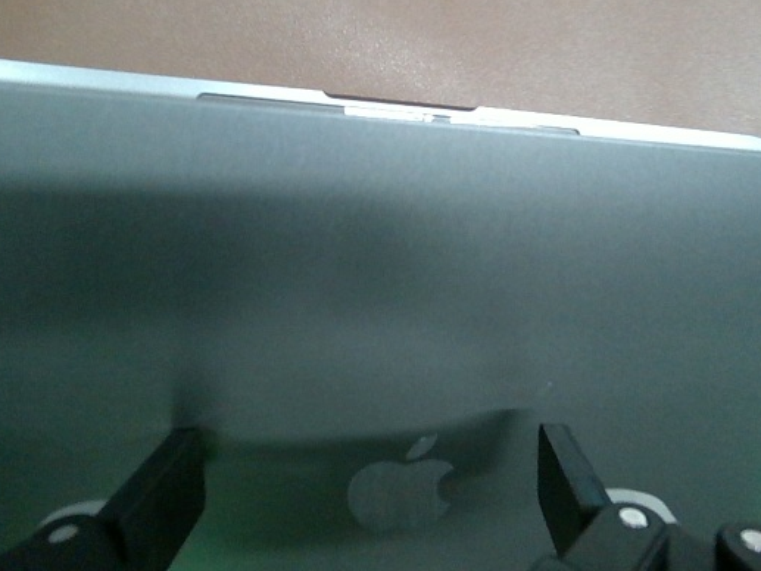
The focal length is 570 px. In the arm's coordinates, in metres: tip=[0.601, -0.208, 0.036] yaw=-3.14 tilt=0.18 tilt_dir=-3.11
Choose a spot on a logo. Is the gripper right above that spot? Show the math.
Logo: at (370, 496)
Spot straight below the gripper: (373, 439)
Error right in the image: about -0.003 m
Error up in the image: about -0.012 m
Image right, in the arm's axes = (cos(yaw), sin(yaw)) = (cos(-3.14), sin(-3.14)) = (-1.000, -0.002)
Image up, in the arm's axes = (-sin(yaw), cos(yaw)) = (0.002, -1.000)
Move = error right * image right + error up * image up = -0.003 * (-1.000, -0.002) + (-0.012) * (0.002, -1.000) = (0.003, 0.012) m
Target = tip + move = (0.601, -0.208) + (0.003, 0.012) = (0.604, -0.196) m
Distance to move = sqrt(0.003^2 + 0.012^2) = 0.012 m
Lined up (within 0.02 m)? 0.012 < 0.02, so yes
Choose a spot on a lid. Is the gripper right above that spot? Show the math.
Lid: at (406, 277)
Spot straight below the gripper: (373, 439)
Error right in the image: about 0.005 m
Error up in the image: about 0.052 m
Image right, in the arm's axes = (cos(yaw), sin(yaw)) = (cos(-3.14), sin(-3.14)) = (-1.000, -0.002)
Image up, in the arm's axes = (-sin(yaw), cos(yaw)) = (0.002, -1.000)
Move = error right * image right + error up * image up = 0.005 * (-1.000, -0.002) + 0.052 * (0.002, -1.000) = (-0.005, -0.052) m
Target = tip + move = (0.601, -0.208) + (-0.005, -0.052) = (0.596, -0.260) m
Distance to move = sqrt((-0.005)^2 + (-0.052)^2) = 0.052 m
Lined up (within 0.02 m)? 0.052 >= 0.02, so no
